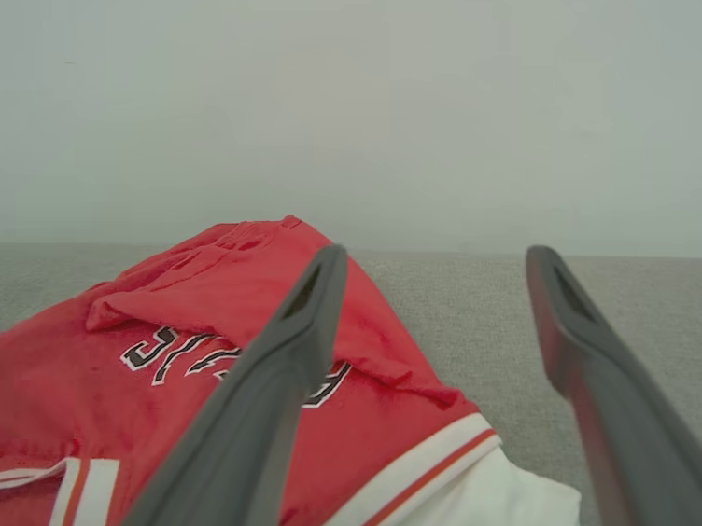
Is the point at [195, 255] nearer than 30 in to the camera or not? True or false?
true
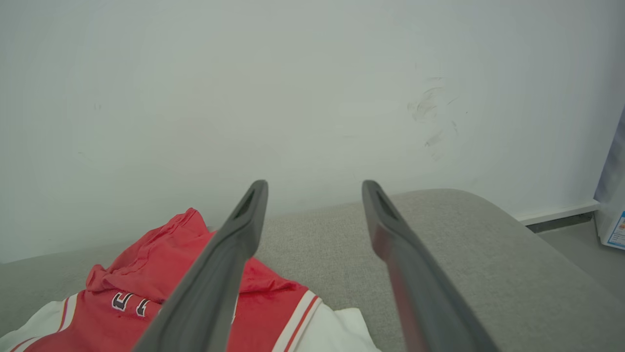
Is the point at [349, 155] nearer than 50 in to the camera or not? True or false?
true
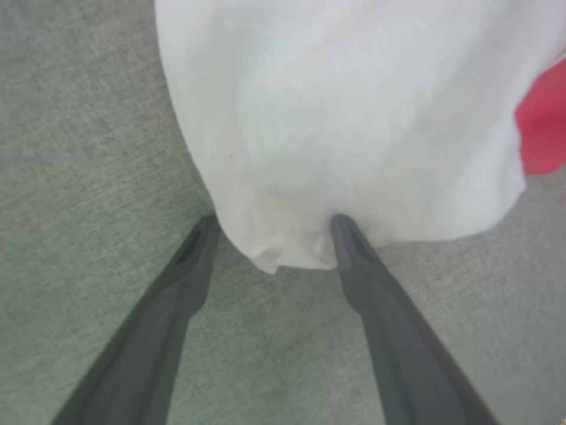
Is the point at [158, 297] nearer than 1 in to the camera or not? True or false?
false
